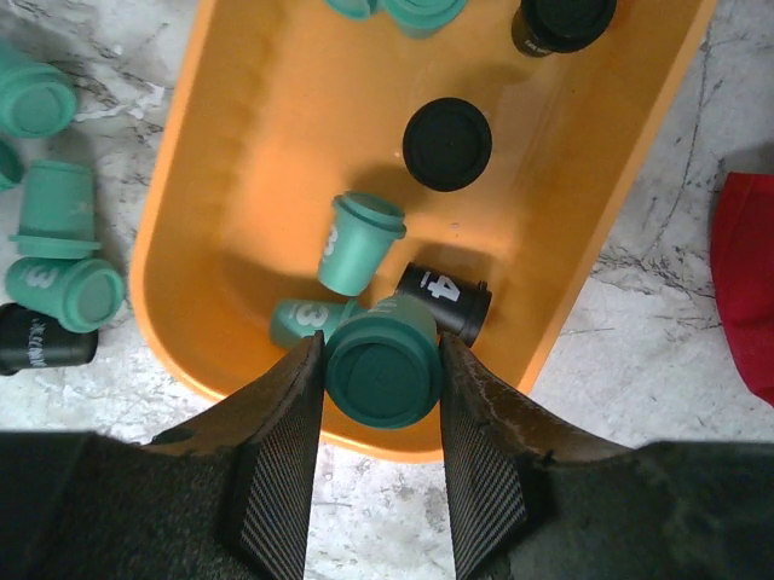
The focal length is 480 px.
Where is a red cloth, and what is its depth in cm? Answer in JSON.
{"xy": [743, 228], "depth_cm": 22.6}
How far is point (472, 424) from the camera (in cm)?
8.3
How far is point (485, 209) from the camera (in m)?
0.237
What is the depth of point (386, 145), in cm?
23.0
